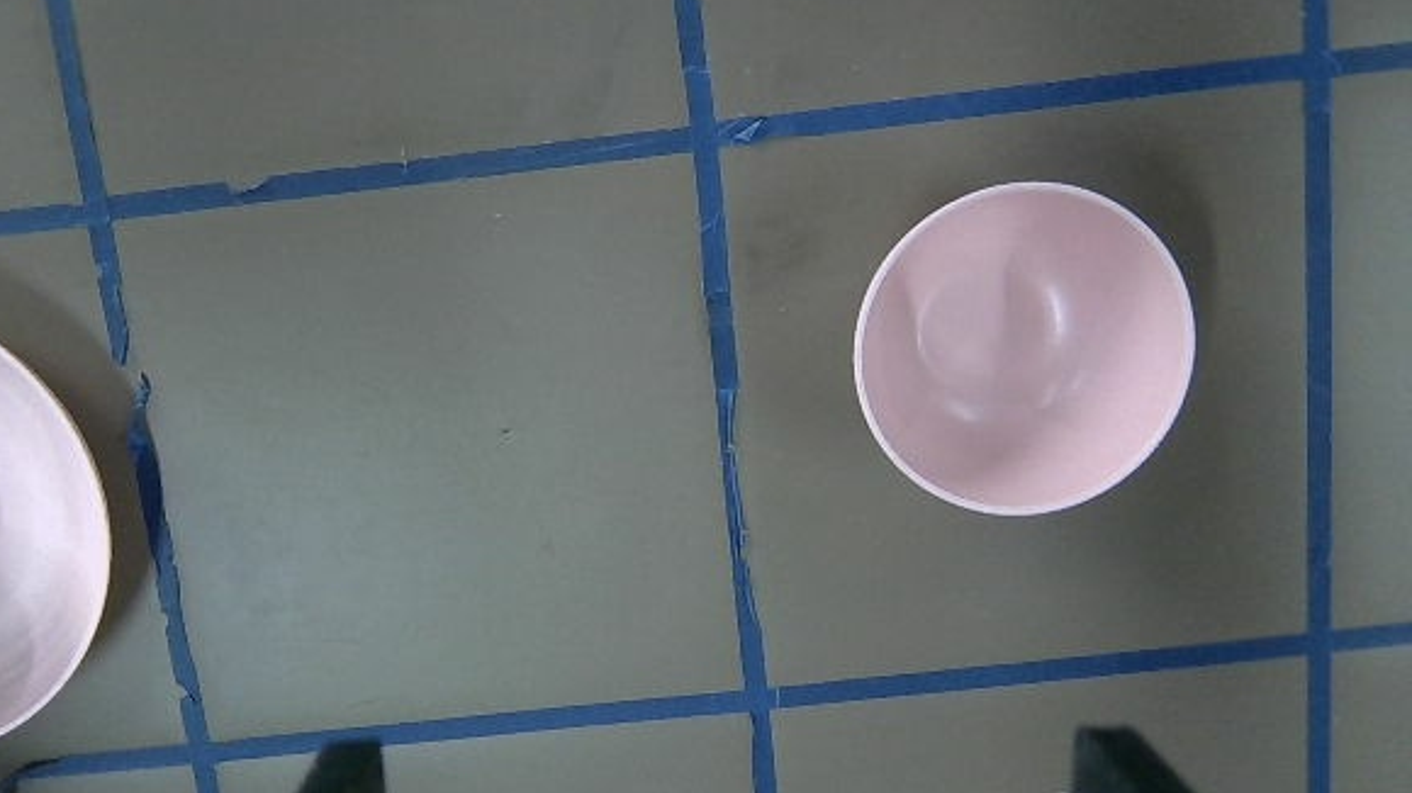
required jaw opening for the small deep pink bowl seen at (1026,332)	118 mm
